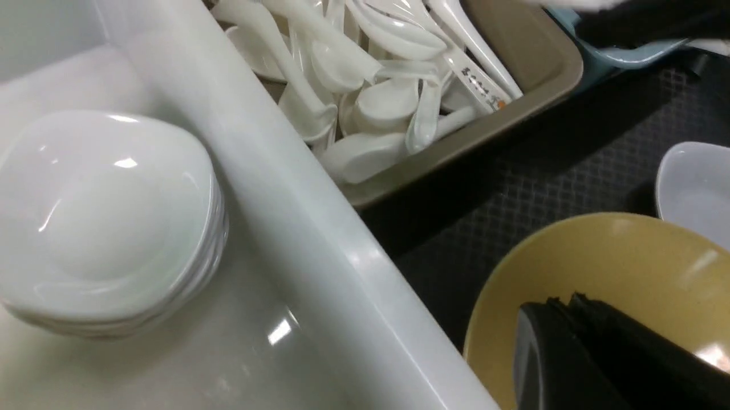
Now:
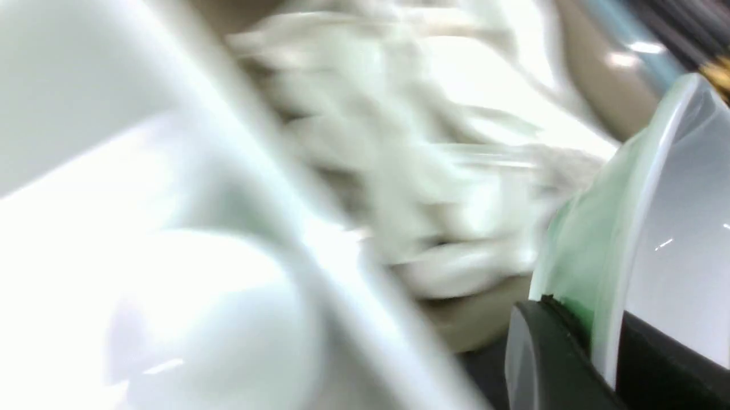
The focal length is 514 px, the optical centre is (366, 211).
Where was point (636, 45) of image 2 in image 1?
out of view
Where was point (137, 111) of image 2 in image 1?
[64, 49]
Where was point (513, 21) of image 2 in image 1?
out of view
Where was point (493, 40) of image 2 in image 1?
out of view
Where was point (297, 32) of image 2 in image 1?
out of view
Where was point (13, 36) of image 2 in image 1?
out of view
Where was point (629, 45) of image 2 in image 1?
out of view
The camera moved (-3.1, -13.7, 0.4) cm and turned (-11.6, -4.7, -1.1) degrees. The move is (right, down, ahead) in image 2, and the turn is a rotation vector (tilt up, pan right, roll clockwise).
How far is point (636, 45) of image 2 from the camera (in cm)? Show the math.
Match in image 1: out of view, so can't triangulate
Depth by eye: about 35.3 cm
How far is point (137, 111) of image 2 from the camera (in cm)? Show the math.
Match in image 1: (64, 49)
Lens distortion: small
Without the rotation = (64, 49) rotated by (11.6, 4.7, 1.1) degrees = (99, -70)
Parallax in y = -70 - 111 = -181 px
Pixels from centre = -70 - 211 = -281 px
Depth = (focal length * move down - pixels from centre * move ahead) / parallax = (514 * (-13.7) - (-281) * 0.4) / (-181) = (-7041.8 - (-112.4)) / (-181) = -6929.4 / (-181) = 38.3 cm
